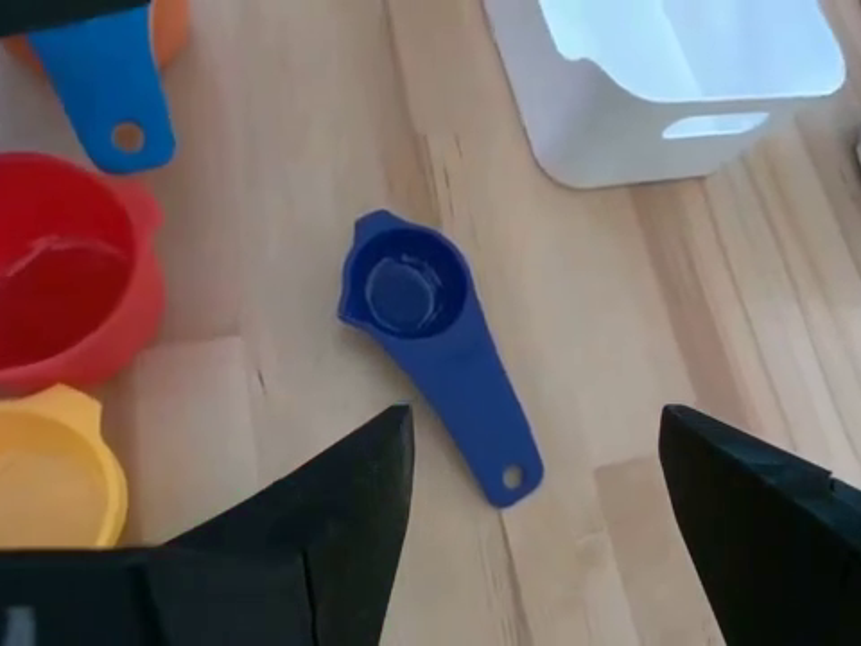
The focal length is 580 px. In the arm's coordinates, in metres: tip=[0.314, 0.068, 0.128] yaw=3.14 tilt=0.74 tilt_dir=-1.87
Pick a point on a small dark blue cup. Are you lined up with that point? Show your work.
Small dark blue cup: pixel (415, 295)
Where the gripper would land if lowered straight down: (424, 485)
Error right in the image: about -0.009 m
Error up in the image: about 0.081 m
Image right, in the arm's axes = (cos(yaw), sin(yaw)) = (cos(3.14), sin(3.14)) = (-1.000, 0.002)
Image up, in the arm's axes = (-sin(yaw), cos(yaw)) = (-0.002, -1.000)
Move = error right * image right + error up * image up = -0.009 * (-1.000, 0.002) + 0.081 * (-0.002, -1.000) = (0.009, -0.081) m
Goal = tip + move = (0.314, 0.068) + (0.009, -0.081) = (0.323, -0.013) m
Distance to move = sqrt(0.009^2 + (-0.081)^2) = 0.081 m
Lined up (within 0.02 m)? 0.081 >= 0.02, so no
